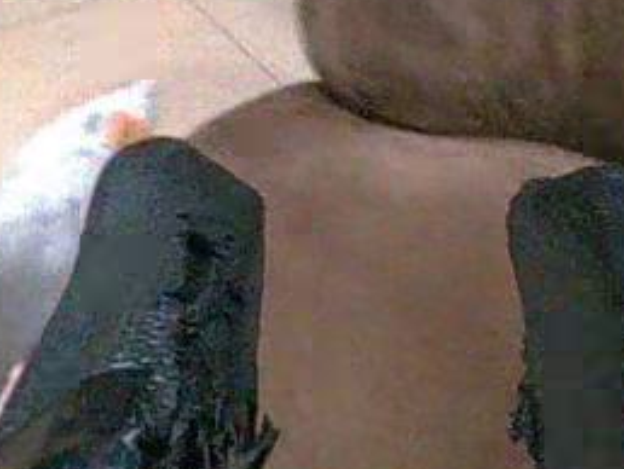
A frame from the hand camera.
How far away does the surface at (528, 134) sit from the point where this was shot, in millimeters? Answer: I'd say 776 mm.
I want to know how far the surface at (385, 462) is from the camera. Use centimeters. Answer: Estimated at 55.2 cm.
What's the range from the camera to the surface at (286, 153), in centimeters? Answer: About 75.3 cm from the camera.
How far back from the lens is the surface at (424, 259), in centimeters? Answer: Its depth is about 66.2 cm.
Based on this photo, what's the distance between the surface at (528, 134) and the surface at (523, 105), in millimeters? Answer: About 29 mm, straight-line.
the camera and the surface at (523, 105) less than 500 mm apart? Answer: no
